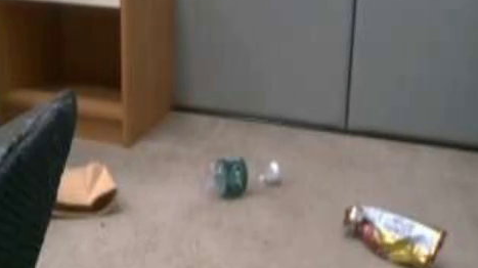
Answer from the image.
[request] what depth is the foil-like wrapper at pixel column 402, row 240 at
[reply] 87.1 centimeters
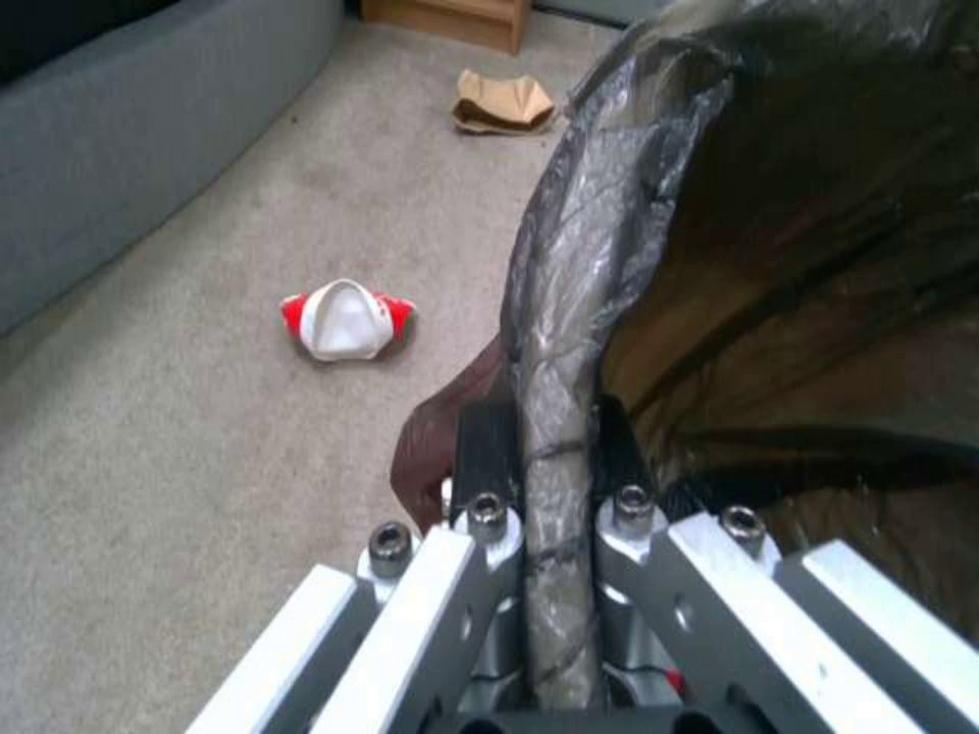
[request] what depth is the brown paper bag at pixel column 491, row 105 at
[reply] 98.1 centimeters
